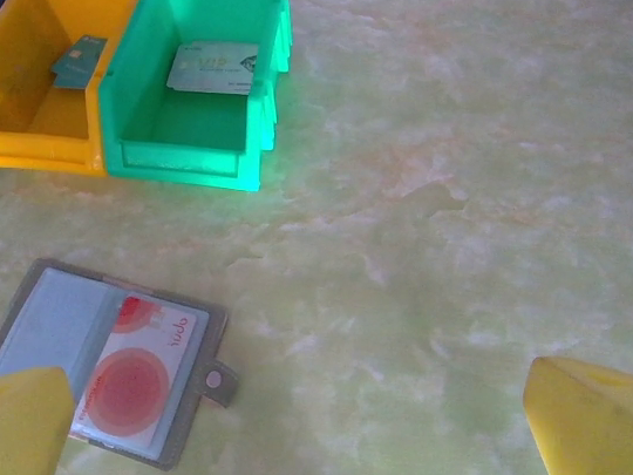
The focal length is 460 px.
For the quickest grab of the white credit card at column 209, row 67, should the gripper parked at the left or right edge of the picture be used? left
To get closer to the white credit card at column 209, row 67, which way should the gripper slide sideways in the camera's view, right or left? left
